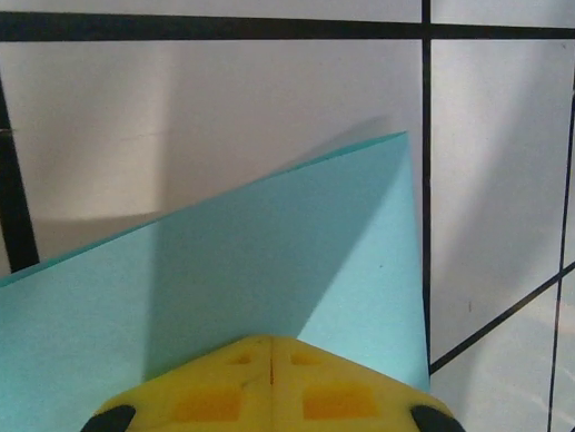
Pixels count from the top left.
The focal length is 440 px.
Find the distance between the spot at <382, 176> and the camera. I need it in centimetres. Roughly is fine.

roughly 11 centimetres

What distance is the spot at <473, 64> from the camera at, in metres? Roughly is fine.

roughly 0.13 metres

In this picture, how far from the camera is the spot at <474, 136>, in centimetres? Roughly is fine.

roughly 14 centimetres

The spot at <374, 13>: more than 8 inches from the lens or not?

no

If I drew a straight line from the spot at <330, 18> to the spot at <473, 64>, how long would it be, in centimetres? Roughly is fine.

roughly 6 centimetres

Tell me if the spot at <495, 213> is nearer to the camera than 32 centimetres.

yes

